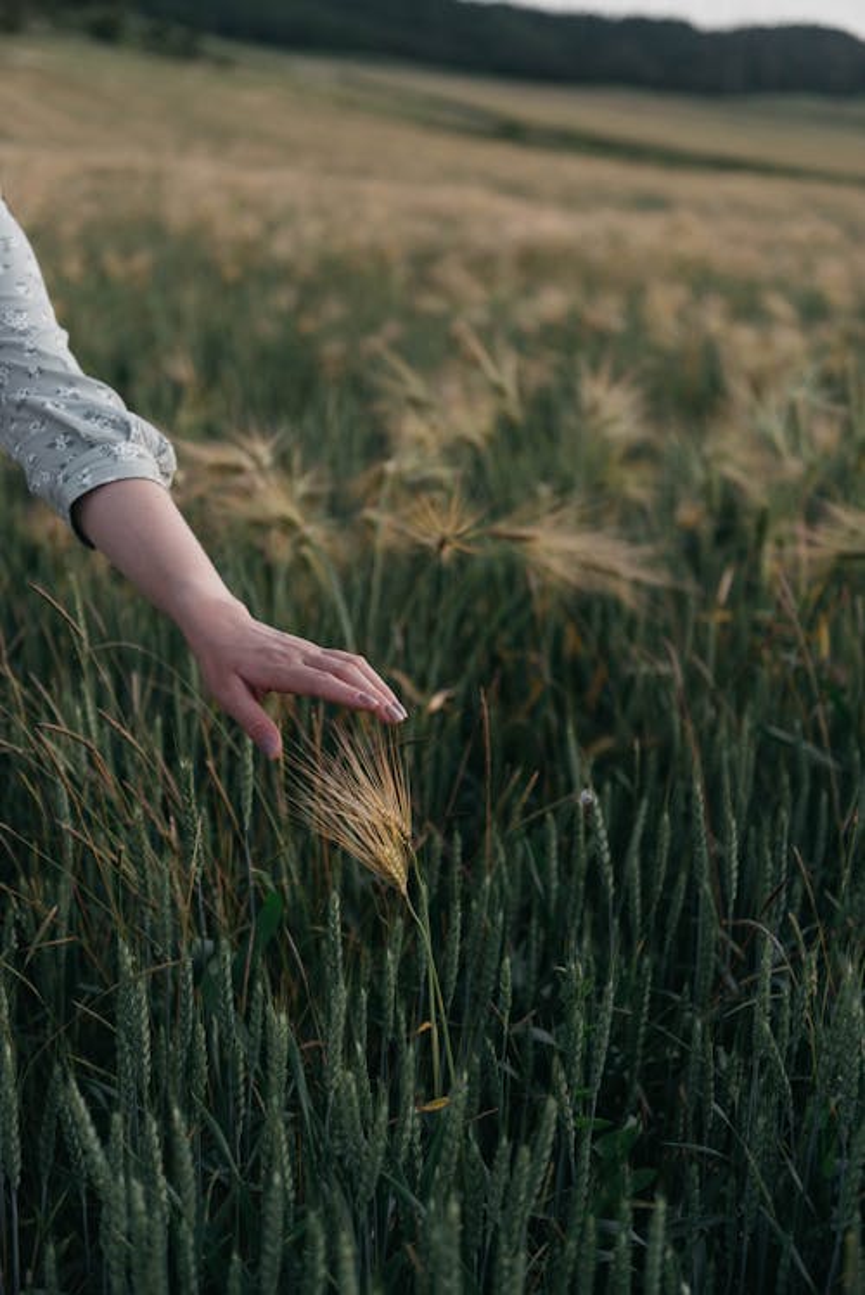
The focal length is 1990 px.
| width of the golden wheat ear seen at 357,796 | 8 cm |
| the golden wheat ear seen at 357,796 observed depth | 144 cm |
